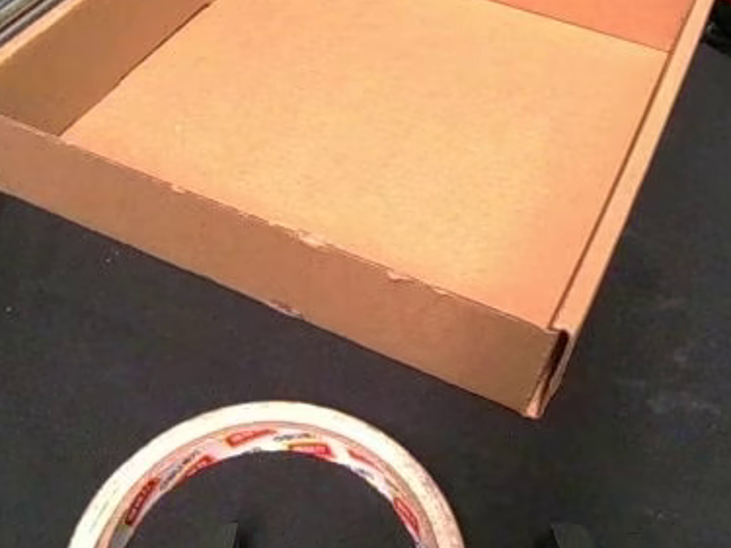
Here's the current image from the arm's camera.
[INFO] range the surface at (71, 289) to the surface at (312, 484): 3.9 inches.
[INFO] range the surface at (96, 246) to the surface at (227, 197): 1.8 inches.
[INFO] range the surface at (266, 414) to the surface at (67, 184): 3.9 inches.
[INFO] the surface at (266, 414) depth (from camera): 7.9 inches.
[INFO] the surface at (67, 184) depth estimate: 9.4 inches.
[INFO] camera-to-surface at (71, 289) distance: 9.3 inches.
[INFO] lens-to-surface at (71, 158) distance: 8.9 inches.
